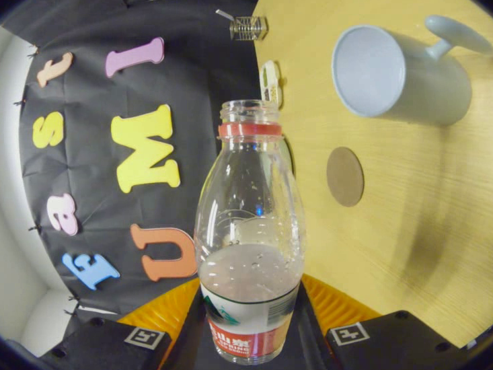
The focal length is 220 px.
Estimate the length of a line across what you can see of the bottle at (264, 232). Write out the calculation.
Real size ~ 5.5 cm
Edges: (194, 229), (305, 235)
Size in the image = sqrt((305 - 194)**2 + (235 - 229)**2) = 111 px
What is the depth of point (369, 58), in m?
0.11
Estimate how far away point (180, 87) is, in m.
0.77
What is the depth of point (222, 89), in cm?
79.1
